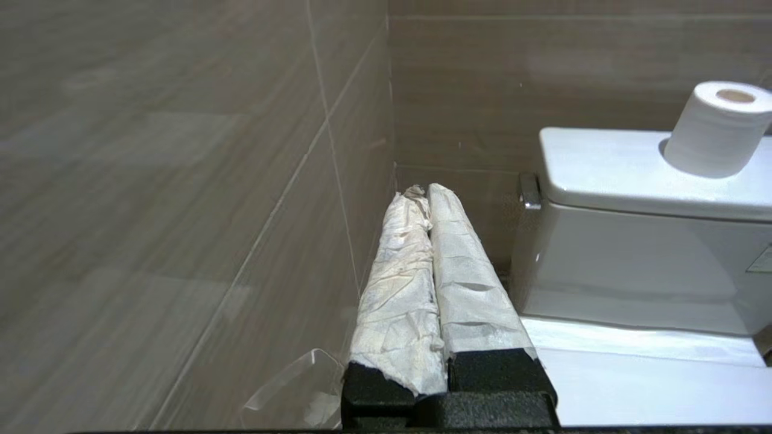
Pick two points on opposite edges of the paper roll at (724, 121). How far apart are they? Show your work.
Real size ≈ 13.4 cm
Opposite edges: (696, 175), (745, 83)
Size in pixels = sqrt((745 - 696)^2 + (175 - 83)^2) = 104 px
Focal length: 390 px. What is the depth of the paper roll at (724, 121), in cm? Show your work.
Depth = focal length * real size / size in pixels = 390 * 13.4 / 104 = 50.2 cm
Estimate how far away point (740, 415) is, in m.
0.58
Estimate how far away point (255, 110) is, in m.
0.28
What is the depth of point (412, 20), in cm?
66.5
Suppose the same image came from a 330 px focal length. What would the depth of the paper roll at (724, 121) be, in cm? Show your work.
Depth = focal length * real size / size in pixels = 330 * 13.4 / 104 = 42.5 cm
